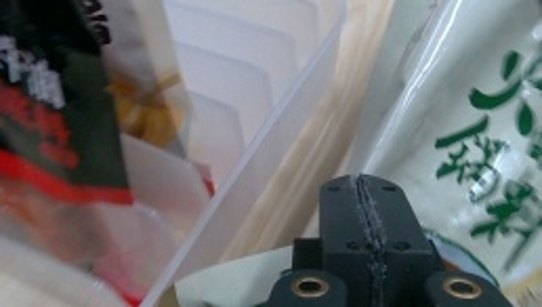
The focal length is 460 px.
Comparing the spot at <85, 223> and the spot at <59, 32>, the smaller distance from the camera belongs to the spot at <59, 32>.
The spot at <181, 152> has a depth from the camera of 18.4 cm.
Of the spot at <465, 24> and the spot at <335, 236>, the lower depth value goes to the spot at <335, 236>.
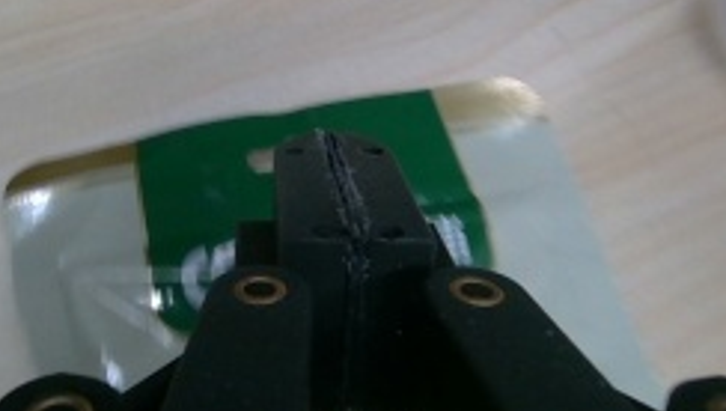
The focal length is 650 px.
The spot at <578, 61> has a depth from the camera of 17.1 cm.
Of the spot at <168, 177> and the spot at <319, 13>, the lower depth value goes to the spot at <168, 177>.
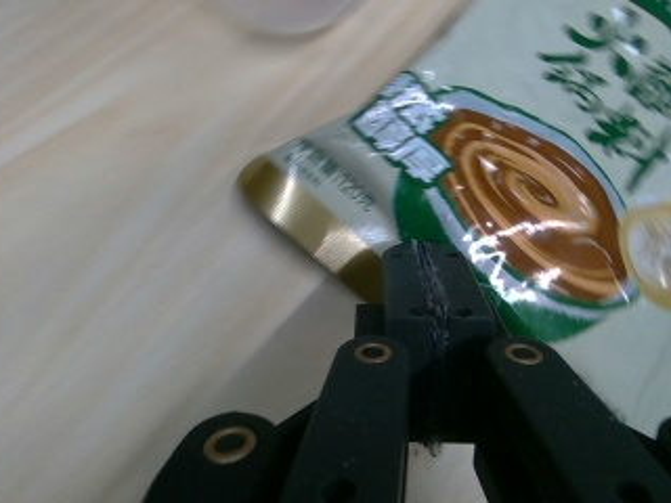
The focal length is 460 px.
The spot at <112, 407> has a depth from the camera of 10.2 cm.
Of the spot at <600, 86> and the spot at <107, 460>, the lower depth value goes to the spot at <107, 460>.
